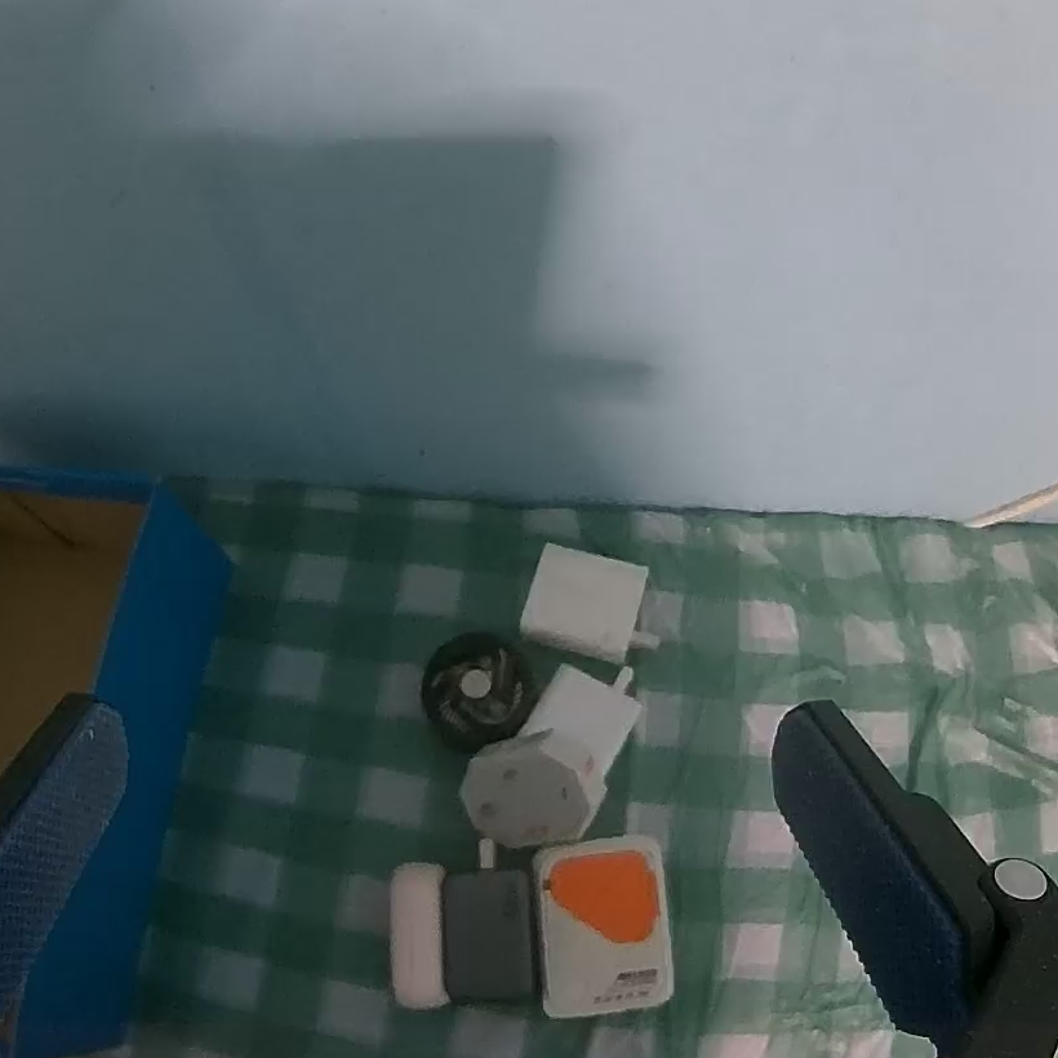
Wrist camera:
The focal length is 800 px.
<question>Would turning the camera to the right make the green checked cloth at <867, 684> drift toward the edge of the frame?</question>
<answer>No</answer>
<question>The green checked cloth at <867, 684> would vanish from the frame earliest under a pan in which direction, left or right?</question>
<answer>Left</answer>
